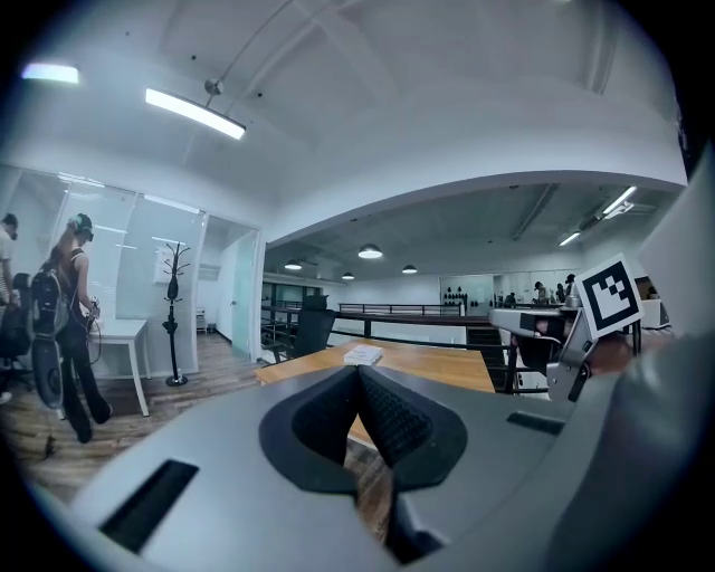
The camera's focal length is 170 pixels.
Give me the depth of the spot at (353, 164). Give it in meters.

2.13 m

What depth would a depth sensor at the camera report for the spot at (425, 140)? Give it in meters.

1.58 m

depth of the spot at (311, 366)
Give it in meters.

0.86 m

Which is the more faraway one, the spot at (391, 352) or the spot at (361, 213)?

The spot at (361, 213)

I'm checking: the spot at (326, 314) further than 1 m from the camera?

Yes

So how far away from us is the spot at (375, 167) in this picture? Give it in meters.

1.92 m

